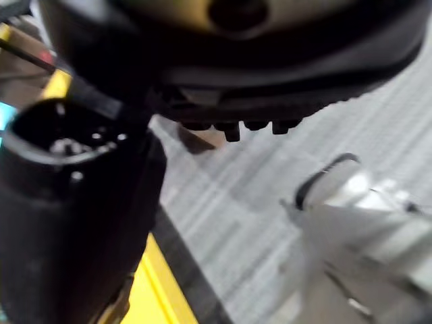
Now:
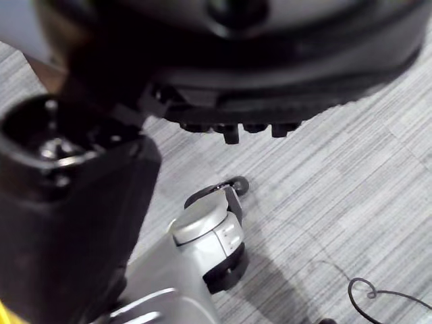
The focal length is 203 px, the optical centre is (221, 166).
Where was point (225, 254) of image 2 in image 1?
[400, 199]
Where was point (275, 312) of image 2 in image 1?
out of view
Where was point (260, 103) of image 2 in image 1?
on the gripper
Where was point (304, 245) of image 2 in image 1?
out of view
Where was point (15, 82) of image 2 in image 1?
hidden
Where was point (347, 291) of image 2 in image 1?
out of view
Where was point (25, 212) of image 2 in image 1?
on the gripper
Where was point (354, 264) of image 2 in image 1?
out of view
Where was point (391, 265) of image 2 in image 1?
out of view
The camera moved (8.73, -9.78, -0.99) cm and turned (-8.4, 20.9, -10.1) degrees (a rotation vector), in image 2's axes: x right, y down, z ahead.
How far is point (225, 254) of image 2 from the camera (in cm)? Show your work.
In image 1: (400, 199)
Lens distortion: small
Corrected for the turn = (400, 199) rotated by (8.4, -20.9, 10.1) degrees = (291, 184)
Disparity in y = 184 − 254 = -70 px
Pixels from centre = 184 − 166 = 18 px
Depth = (focal length × move down − pixels from centre × move ahead) ÷ disparity = (203 × (-9.78) − 18 × (-0.99)) ÷ (-70) = (-1985.34 − (-17.82)) ÷ (-70) = -1967.52 ÷ (-70) = 28.1 cm
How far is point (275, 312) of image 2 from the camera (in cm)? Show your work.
In image 1: out of view, so can't triangulate
Estimated depth ≈ 56.4 cm
